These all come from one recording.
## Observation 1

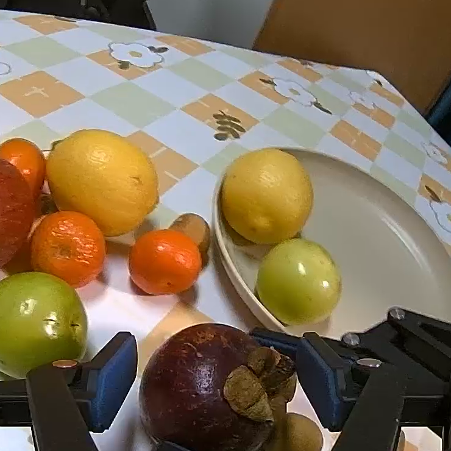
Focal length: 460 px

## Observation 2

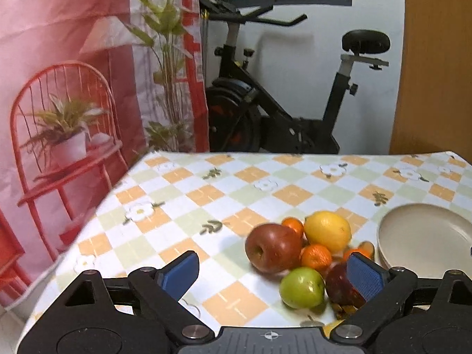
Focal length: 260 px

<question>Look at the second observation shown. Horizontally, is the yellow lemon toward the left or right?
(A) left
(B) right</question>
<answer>B</answer>
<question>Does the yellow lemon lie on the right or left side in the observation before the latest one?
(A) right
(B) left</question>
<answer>B</answer>
